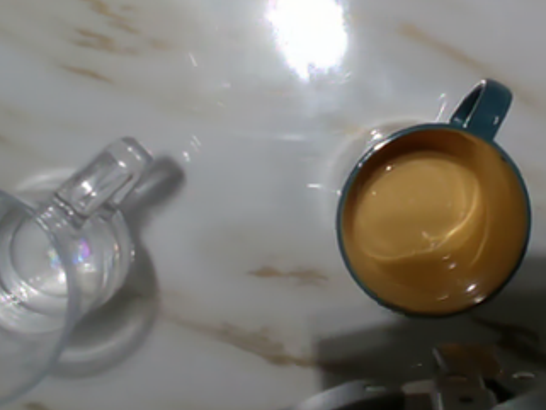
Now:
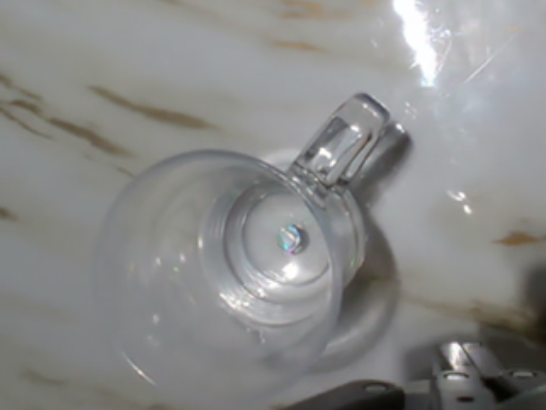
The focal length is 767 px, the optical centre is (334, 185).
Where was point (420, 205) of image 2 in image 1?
[185, 233]
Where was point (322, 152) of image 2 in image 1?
[84, 184]
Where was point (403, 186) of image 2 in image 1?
[172, 215]
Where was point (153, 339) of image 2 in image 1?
out of view
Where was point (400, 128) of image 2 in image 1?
[179, 161]
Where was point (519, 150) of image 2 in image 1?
[276, 196]
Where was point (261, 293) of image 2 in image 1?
[23, 300]
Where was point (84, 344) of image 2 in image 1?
out of view
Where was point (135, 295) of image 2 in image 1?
out of view
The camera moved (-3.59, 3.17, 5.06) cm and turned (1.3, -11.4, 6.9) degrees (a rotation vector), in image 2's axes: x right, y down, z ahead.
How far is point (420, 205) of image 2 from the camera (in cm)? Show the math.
Match in image 1: (185, 233)
Lens distortion: small
With the camera's turn undone = (185, 233) rotated by (-1.3, 11.4, -6.9) degrees = (347, 258)
Disparity in x = 347 - 420 = -73 px
Pixels from centre = 347 - 334 = 13 px
Depth = (focal length * move right - pixels from centre * move ahead) / disparity = (767 * (-3.59) - 13 * 5.06) / (-73) = (-2753.53 - 65.78) / (-73) = -2819.31 / (-73) = 38.6 cm
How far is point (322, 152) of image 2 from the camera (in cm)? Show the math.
Match in image 1: (84, 184)
Lens distortion: small
With the camera's turn undone = (84, 184) rotated by (-1.3, 11.4, -6.9) degrees = (247, 221)
Disparity in x = 247 - 322 = -75 px
Pixels from centre = 247 - 334 = -87 px
Depth = (focal length * move right - pixels from centre * move ahead) / disparity = (767 * (-3.59) - (-87) * 5.06) / (-75) = (-2753.53 - (-440.22)) / (-75) = -2313.31 / (-75) = 30.8 cm
